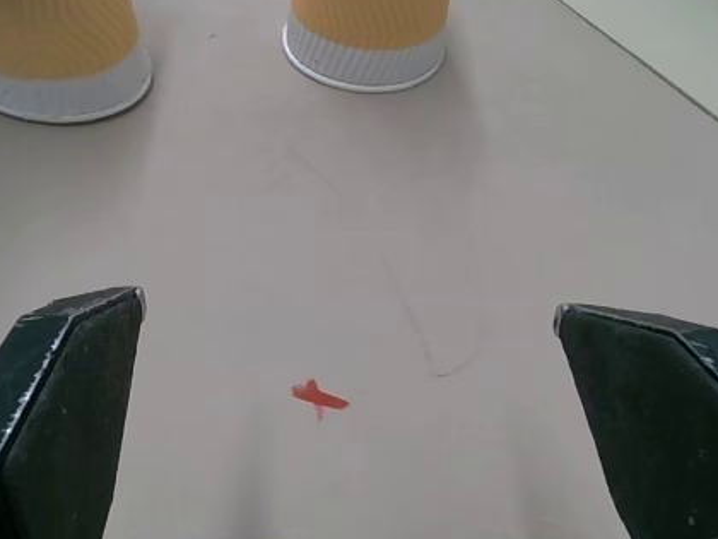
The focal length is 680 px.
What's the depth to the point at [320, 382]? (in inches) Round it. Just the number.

8

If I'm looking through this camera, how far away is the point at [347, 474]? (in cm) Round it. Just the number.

18

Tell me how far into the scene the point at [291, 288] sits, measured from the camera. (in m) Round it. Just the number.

0.22

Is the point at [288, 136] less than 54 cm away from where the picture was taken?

yes

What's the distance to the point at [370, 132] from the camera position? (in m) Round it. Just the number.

0.27

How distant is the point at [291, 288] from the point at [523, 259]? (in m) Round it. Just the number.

0.08

